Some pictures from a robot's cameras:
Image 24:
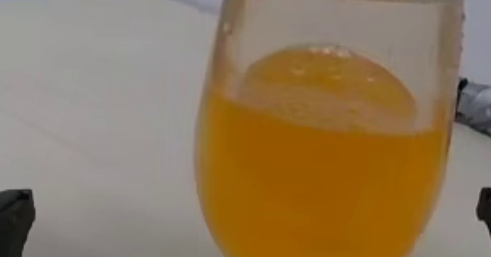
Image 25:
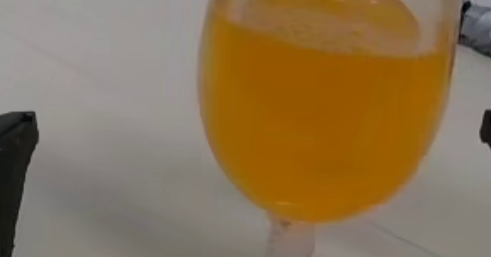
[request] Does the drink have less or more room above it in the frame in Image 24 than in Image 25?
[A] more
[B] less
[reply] A
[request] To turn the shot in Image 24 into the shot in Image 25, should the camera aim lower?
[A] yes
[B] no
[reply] A
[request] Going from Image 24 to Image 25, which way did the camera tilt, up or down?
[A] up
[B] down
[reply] B
